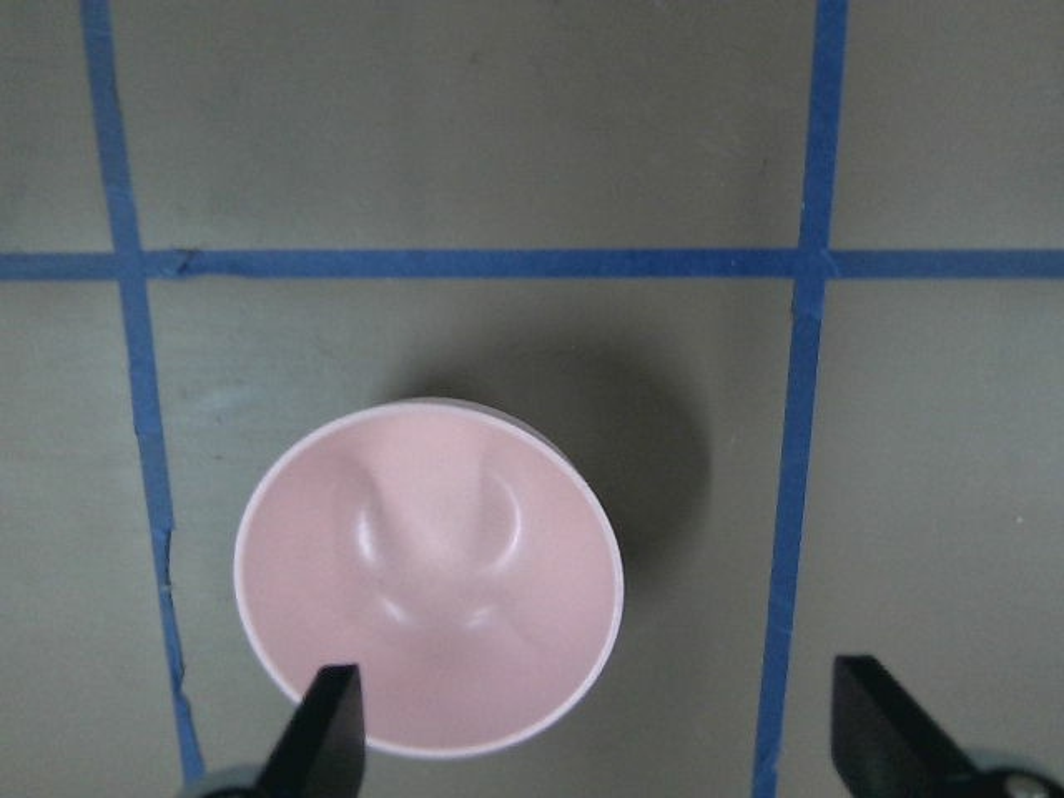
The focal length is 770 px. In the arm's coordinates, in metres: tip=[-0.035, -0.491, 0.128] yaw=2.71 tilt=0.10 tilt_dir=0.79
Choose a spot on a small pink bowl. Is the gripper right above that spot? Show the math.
Small pink bowl: pixel (423, 544)
Where the gripper would land: (584, 526)
Error right in the picture ~ -0.060 m
Error up in the picture ~ -0.020 m
Picture right, in the arm's axes = (cos(yaw), sin(yaw)) = (cos(2.71), sin(2.71)) = (-0.908, 0.418)
Picture up, in the arm's axes = (-sin(yaw), cos(yaw)) = (-0.418, -0.908)
Move = error right * picture right + error up * picture up = -0.060 * (-0.908, 0.418) + (-0.020) * (-0.418, -0.908) = (0.063, -0.007) m
Target = tip + move = (-0.035, -0.491) + (0.063, -0.007) = (0.028, -0.498) m
Length of the move = sqrt(0.063**2 + (-0.007)**2) = 0.063 m
Lined up (within 0.02 m)? 0.063 >= 0.02, so no
